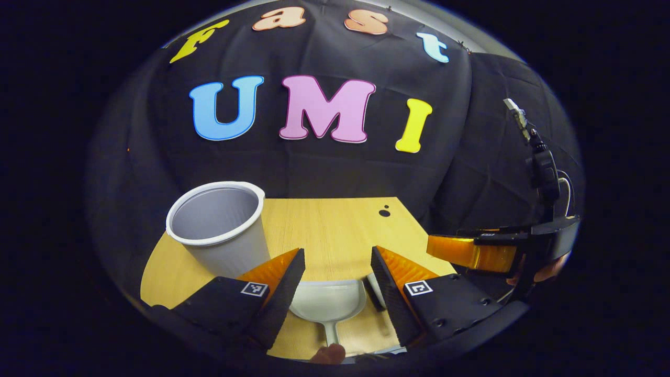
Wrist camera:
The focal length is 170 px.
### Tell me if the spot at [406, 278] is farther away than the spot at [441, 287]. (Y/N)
Y

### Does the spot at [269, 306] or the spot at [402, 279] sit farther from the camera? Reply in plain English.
Between the spot at [269, 306] and the spot at [402, 279], the object deeper in the scene is the spot at [402, 279].

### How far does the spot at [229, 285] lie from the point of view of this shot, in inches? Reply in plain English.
From the lens, the spot at [229, 285] is about 2.6 inches away.

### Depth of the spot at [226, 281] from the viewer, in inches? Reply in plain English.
The spot at [226, 281] is at a depth of 2.7 inches.

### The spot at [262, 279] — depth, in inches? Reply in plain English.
The camera is separated from the spot at [262, 279] by 3.3 inches.

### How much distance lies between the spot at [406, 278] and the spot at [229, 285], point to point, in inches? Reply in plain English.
The distance separating the spot at [406, 278] and the spot at [229, 285] is roughly 4.1 inches.

